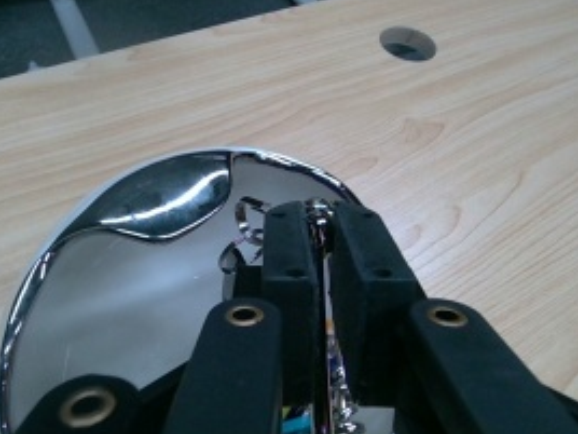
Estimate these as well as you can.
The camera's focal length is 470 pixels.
Tell me the distance from the viewpoint to the shiny metal bowl near [171, 199].
Options: 247 millimeters | 133 millimeters
133 millimeters
How much distance separates the camera from the surface at [31, 204]?
Options: 261 millimeters | 557 millimeters
261 millimeters
Is it the case that the surface at [361, 154] lies farther from the camera than the surface at [39, 312]?
Options: Yes | No
Yes
What is the distance between the camera and the surface at [514, 253]?
Options: 85 millimeters | 47 millimeters | 287 millimeters | 157 millimeters
287 millimeters
How far off is the surface at [546, 3] from whoever took this picture?
Options: 337 millimeters | 473 millimeters
473 millimeters
Give me the depth of the surface at [566, 37].
Options: 440 millimeters | 275 millimeters | 704 millimeters | 1126 millimeters
440 millimeters
Camera distance of the surface at [121, 33]?
Options: 5940 millimeters | 1350 millimeters | 644 millimeters | 2832 millimeters
1350 millimeters
The surface at [546, 3] to the shiny metal bowl near [171, 199], how far?
Options: 493 millimeters | 123 millimeters | 246 millimeters
493 millimeters
